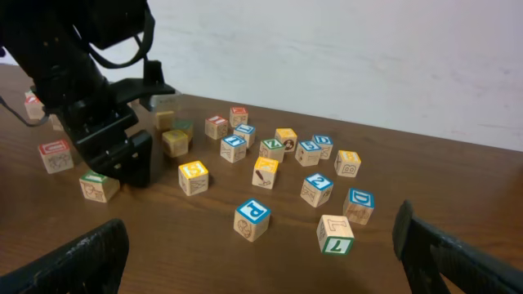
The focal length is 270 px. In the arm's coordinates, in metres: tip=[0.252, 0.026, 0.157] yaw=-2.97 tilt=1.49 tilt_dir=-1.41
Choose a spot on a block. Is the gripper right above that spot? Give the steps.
Block: pixel (253, 212)
Going straight down, the gripper lands: below the image
Offset right in the image ≈ 0.007 m
Offset up in the image ≈ 0.157 m
Image right, in the arm's axes = (cos(yaw), sin(yaw)) = (cos(-2.97), sin(-2.97)) = (-0.985, -0.171)
Image up, in the arm's axes = (-sin(yaw), cos(yaw)) = (0.171, -0.985)
Move = offset right · image right + offset up · image up = 0.007 · (-0.985, -0.171) + 0.157 · (0.171, -0.985) = (0.020, -0.156) m
New position = tip + move = (0.252, 0.026) + (0.020, -0.156) = (0.272, -0.130) m
Distance to move = √(0.020² + (-0.156)²) = 0.157 m
Lined up (within 0.02 m)? 0.157 ≥ 0.02, so no
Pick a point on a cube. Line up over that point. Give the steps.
Cube: pixel (193, 172)
Going straight down, the gripper lands: below the image
Offset right in the image ≈ -0.072 m
Offset up in the image ≈ 0.215 m
Image right, in the arm's axes = (cos(yaw), sin(yaw)) = (cos(-2.97), sin(-2.97)) = (-0.985, -0.171)
Image up, in the arm's axes = (-sin(yaw), cos(yaw)) = (0.171, -0.985)
Move = offset right · image right + offset up · image up = -0.072 · (-0.985, -0.171) + 0.215 · (0.171, -0.985) = (0.108, -0.199) m
New position = tip + move = (0.252, 0.026) + (0.108, -0.199) = (0.360, -0.173) m
Distance to move = √(0.108² + (-0.199)²) = 0.226 m
Already lined up (within 0.02 m)? 0.226 ≥ 0.02, so no
